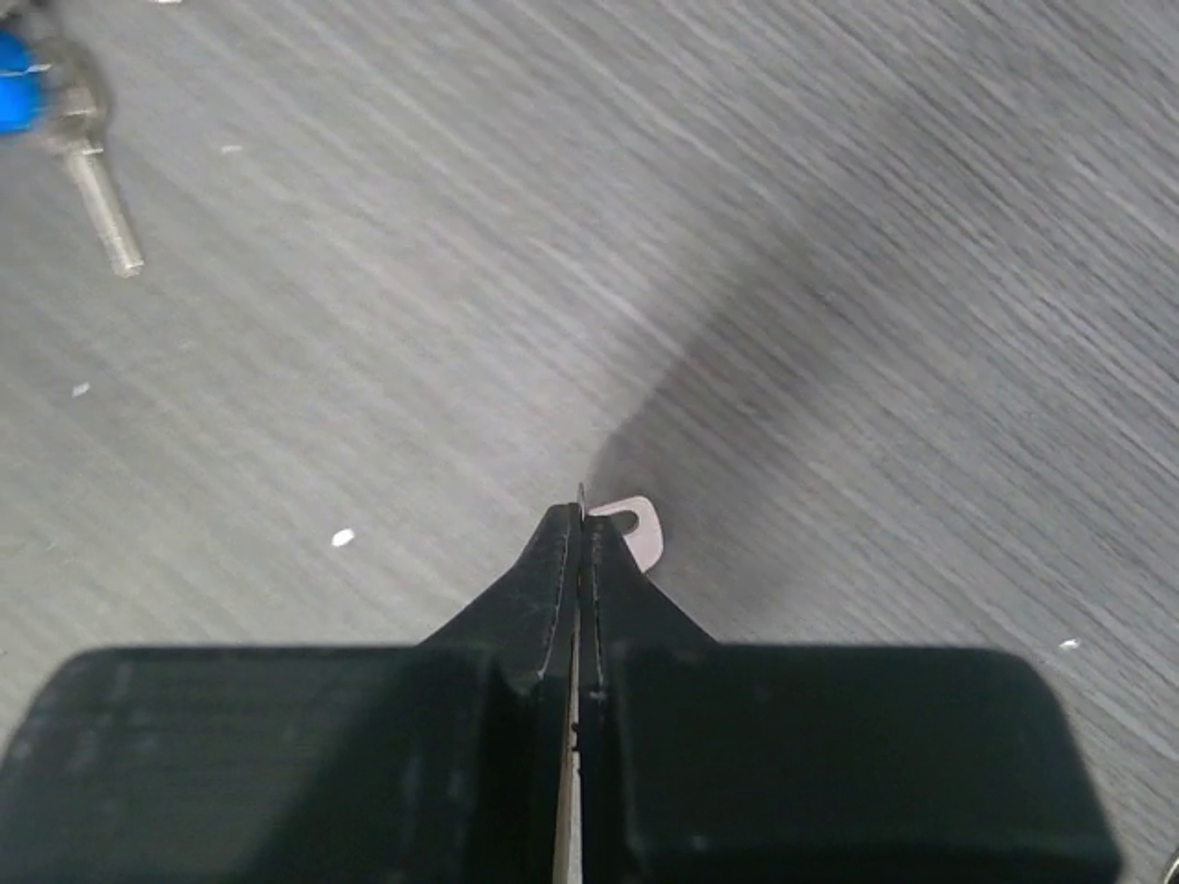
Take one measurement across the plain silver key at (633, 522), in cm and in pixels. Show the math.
Actual span ≈ 1.7 cm
Opposite edges: (614, 501), (661, 553)
Span in pixels = √((661 − 614)² + (553 − 501)²) = 70 px
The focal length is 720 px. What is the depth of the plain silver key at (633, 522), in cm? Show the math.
Depth = focal length × actual span ÷ span in pixels = 720 × 1.7 ÷ 70 = 17.5 cm
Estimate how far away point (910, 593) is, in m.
0.16
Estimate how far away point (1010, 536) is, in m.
0.15
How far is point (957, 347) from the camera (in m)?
0.15
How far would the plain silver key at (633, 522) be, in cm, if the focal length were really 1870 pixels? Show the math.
Depth = focal length × actual span ÷ span in pixels = 1870 × 1.7 ÷ 70 = 45.4 cm
